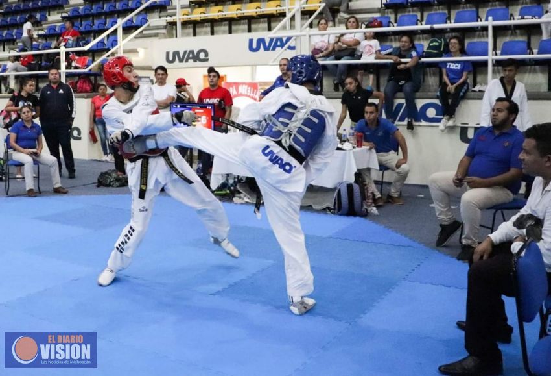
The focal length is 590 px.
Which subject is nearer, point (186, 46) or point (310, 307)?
point (310, 307)

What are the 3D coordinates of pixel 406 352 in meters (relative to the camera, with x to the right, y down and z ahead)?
(0.78, 0.98, 3.49)

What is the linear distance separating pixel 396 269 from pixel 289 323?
157 centimetres

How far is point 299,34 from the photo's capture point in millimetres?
9477

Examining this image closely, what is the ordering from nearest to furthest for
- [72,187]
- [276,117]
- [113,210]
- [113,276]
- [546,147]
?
[546,147] < [276,117] < [113,276] < [113,210] < [72,187]

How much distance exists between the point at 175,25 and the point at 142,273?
1038 cm

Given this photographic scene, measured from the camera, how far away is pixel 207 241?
242 inches

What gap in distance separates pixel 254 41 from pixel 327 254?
711 cm

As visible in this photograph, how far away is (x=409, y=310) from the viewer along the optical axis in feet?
13.7

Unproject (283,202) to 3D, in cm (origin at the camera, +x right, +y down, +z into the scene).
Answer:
(5, 10, 396)

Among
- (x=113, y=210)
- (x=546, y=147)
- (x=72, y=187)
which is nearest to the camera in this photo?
(x=546, y=147)

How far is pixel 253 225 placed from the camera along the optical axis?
6.88 meters

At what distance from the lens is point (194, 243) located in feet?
19.9

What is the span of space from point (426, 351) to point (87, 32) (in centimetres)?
1487

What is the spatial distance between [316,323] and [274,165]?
43.1 inches

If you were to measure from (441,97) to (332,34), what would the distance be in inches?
94.3

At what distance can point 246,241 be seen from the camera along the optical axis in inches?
243

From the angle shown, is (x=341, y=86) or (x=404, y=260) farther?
(x=341, y=86)

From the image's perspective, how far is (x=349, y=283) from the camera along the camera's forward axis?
15.7 feet

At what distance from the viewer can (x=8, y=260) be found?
17.9ft

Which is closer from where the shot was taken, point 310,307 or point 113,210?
point 310,307

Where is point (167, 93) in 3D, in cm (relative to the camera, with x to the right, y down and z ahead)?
(-189, -165, 1031)

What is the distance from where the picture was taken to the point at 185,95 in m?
10.7
